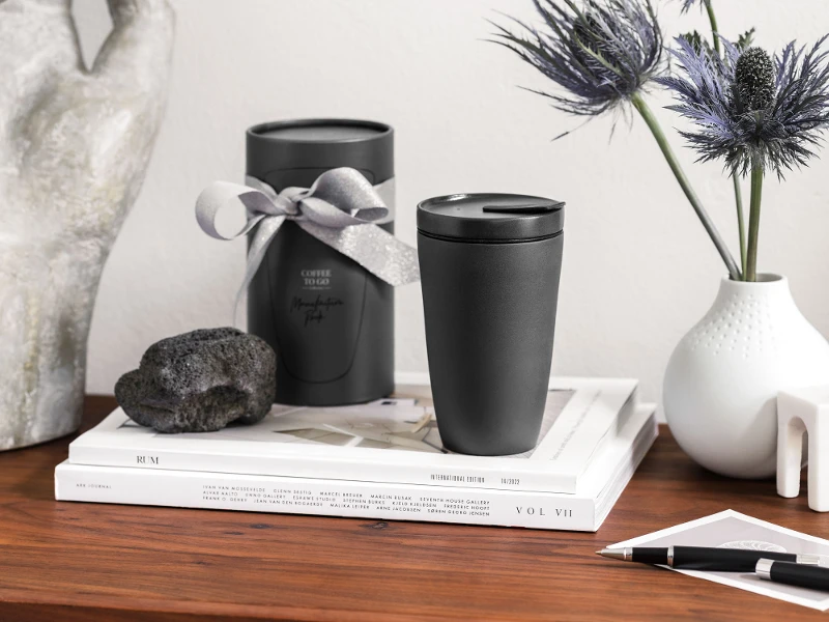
Give me the range from the camera to the lid sliding cover @ (490, 218). Use inches. A rough figure will do. Leave out the unit.
37
Give me the range from the camera to the black ballpoint pen @ (706, 557). Use inches. A rough figure will do. Leave out the unit.
35
Give me the range from the camera to the porous black lava rock. Use inches. A rough figure will do. Leave out the unit.
39
